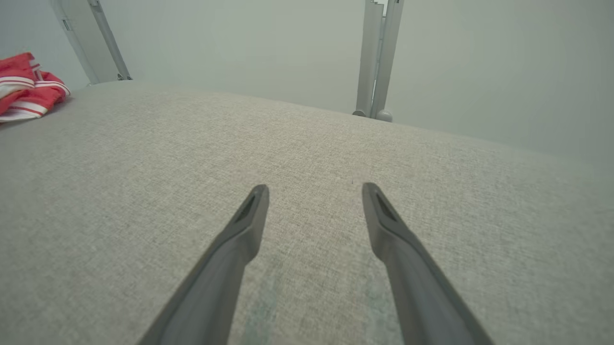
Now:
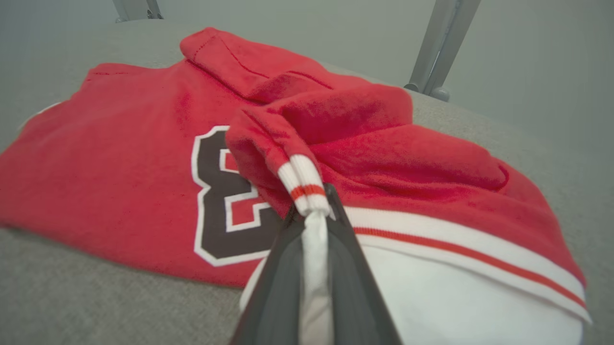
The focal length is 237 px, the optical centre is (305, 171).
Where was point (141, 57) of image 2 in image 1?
[102, 113]
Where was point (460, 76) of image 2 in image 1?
[397, 99]
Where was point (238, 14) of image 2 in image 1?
[201, 70]
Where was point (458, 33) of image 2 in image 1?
[386, 64]
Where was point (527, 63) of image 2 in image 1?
[447, 79]
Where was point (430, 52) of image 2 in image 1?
[367, 82]
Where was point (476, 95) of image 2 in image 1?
[414, 112]
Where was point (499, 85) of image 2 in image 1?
[430, 101]
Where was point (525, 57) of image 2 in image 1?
[444, 75]
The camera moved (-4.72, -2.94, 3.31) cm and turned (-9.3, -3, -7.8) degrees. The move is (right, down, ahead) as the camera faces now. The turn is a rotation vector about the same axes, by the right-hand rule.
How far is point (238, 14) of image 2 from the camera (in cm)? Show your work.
Same point in image 1: (201, 70)
Lens distortion: small
With the camera's turn undone = (201, 70) rotated by (9.3, 3, 7.8) degrees = (225, 10)
Parallax in x = 225 − 238 = -13 px
Pixels from centre = 225 − 305 = -80 px
Depth = (focal length × move right − pixels from centre × move ahead) / parallax = (237 × (-4.72) − (-80) × 3.31) / (-13) = (-1118.64 − (-264.8)) / (-13) = -853.84 / (-13) = 65.7 cm
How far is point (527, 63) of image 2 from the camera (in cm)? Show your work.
Same point in image 1: (447, 79)
Lens distortion: too large to triangulate
Depth by eye ≈ 40.1 cm
